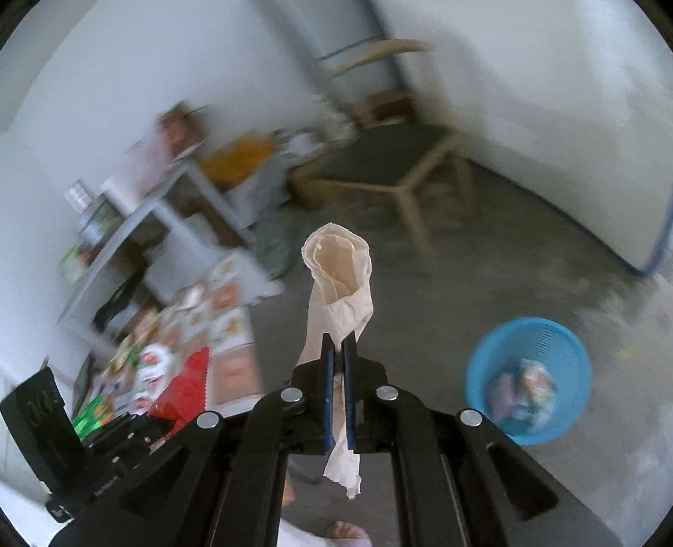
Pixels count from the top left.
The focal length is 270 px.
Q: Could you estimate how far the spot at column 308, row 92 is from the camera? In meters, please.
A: 1.74
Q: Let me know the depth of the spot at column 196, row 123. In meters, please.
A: 1.66
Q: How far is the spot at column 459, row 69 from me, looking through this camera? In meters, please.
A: 0.80
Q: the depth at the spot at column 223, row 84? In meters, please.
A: 1.54
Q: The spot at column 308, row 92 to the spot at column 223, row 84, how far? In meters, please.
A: 0.67
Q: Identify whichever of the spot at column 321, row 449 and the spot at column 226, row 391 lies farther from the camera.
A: spot at column 226, row 391
